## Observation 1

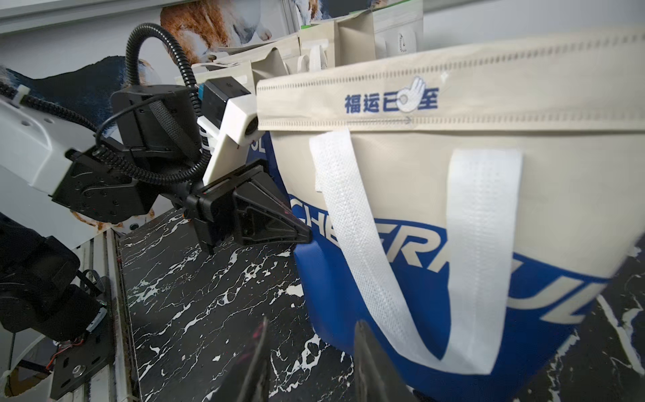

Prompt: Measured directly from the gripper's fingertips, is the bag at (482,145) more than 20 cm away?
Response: nope

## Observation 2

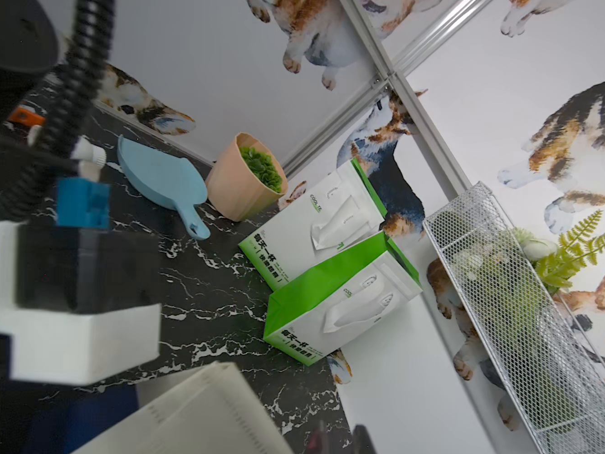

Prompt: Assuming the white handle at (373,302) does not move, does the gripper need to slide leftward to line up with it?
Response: nope

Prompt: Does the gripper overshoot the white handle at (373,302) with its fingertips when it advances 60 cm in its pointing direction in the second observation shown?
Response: yep

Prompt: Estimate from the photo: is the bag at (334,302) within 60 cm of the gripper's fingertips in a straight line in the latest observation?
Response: yep

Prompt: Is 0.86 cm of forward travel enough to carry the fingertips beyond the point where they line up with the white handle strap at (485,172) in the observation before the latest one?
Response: nope

